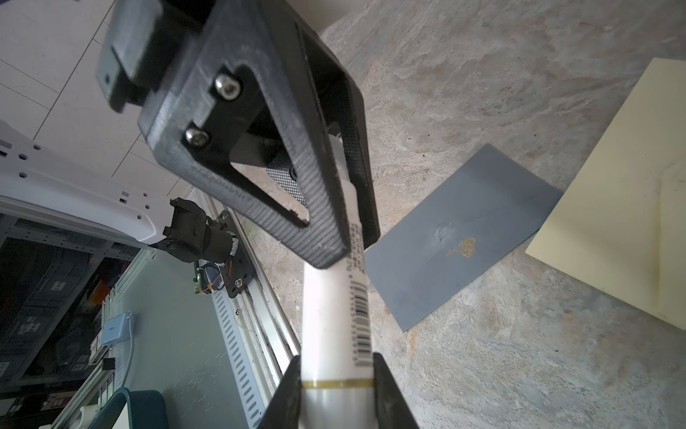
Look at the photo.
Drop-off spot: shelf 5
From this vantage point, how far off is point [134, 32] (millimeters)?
About 70 millimetres from the camera.

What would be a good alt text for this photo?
A wrist-camera view of robot grippers and a white cylindrical object above a marbled surface with flat grey and pale yellow pieces on it.

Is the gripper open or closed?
Closed around a white object

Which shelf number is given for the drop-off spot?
Shelf 5

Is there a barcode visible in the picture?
Yes, there is.

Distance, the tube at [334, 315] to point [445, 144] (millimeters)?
Around 336 millimetres, point to point.

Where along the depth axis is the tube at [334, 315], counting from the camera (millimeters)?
It's 79 millimetres away.

